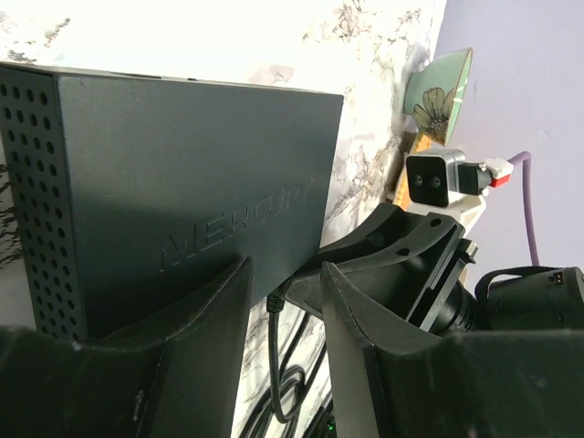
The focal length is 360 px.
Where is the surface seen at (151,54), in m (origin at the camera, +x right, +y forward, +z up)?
(-0.046, 0.113, 0.054)

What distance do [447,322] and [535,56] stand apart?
1.674 ft

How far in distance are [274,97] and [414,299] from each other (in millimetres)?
155

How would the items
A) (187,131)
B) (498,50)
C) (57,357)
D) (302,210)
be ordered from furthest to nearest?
(498,50) → (302,210) → (187,131) → (57,357)

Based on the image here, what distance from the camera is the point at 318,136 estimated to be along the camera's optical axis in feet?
0.603

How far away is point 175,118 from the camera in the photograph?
96 millimetres

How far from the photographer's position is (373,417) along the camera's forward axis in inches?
2.25

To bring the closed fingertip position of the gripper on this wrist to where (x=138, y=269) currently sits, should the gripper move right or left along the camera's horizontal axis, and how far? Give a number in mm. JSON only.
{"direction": "left", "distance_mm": 37}

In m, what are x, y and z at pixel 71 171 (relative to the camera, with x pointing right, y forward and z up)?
(-0.047, 0.075, 0.011)

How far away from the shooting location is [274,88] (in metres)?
0.139

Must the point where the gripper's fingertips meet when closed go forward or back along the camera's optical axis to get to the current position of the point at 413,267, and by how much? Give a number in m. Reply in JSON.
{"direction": "forward", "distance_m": 0.080}

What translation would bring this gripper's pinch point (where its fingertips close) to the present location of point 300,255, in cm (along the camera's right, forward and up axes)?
(1.0, 5.9, 0.0)

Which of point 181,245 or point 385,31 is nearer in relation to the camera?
point 181,245

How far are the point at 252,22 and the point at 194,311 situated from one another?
0.126 metres

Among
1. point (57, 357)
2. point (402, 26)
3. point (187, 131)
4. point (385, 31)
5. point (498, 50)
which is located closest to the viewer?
point (57, 357)

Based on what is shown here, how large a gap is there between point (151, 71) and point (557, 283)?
0.902ft

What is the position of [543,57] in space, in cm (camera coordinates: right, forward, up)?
(38.2, 54.2, 25.4)

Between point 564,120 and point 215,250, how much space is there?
64.0 centimetres

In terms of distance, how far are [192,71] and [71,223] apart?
77 millimetres

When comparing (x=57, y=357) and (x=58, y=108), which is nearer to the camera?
(x=57, y=357)

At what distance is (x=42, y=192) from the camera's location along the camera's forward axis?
80mm

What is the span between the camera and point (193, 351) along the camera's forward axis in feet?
0.251

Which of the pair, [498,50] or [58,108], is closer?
[58,108]

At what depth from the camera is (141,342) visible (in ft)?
0.218

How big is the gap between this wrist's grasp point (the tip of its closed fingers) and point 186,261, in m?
0.044

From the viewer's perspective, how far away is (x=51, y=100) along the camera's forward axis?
0.229ft

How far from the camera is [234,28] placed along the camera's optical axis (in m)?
0.144
